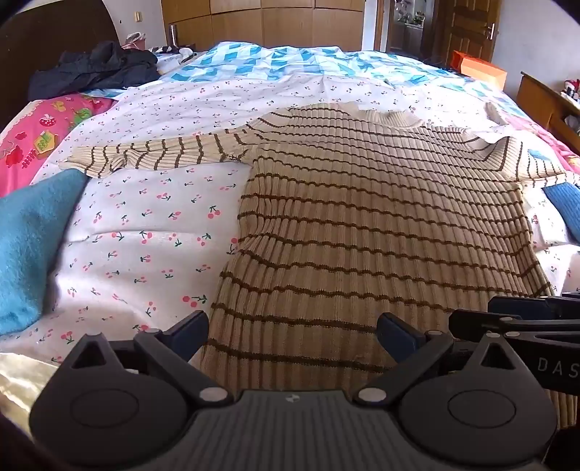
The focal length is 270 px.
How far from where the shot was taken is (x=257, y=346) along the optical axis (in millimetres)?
176

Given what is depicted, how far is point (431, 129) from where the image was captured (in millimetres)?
418

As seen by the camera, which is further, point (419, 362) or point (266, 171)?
point (266, 171)

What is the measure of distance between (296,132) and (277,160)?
10.7 centimetres

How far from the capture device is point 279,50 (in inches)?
36.84

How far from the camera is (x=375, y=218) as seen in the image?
10.35 inches

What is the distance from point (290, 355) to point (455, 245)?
0.662 feet

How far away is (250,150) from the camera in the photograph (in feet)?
1.05

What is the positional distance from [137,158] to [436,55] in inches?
140.96

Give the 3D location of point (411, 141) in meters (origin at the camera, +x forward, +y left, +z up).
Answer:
(0.379, -0.193, 0.177)

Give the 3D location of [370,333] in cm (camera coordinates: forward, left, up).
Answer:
(17.9, -5.5, -5.8)

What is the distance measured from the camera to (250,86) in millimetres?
587

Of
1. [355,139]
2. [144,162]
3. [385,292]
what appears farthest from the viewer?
[355,139]

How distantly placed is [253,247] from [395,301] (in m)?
0.13

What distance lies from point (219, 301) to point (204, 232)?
3.82 inches

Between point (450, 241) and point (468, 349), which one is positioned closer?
point (468, 349)

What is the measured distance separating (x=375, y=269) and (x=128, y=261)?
8.95 inches

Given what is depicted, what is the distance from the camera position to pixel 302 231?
0.830 feet

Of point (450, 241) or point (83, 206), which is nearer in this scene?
point (450, 241)

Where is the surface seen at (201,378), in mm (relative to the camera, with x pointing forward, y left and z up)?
(65, 25, -35)

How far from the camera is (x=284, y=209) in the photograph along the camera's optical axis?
27.1cm

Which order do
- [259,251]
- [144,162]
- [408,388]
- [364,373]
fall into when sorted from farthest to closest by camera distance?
[144,162]
[259,251]
[364,373]
[408,388]

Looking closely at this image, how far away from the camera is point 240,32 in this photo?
1690 millimetres
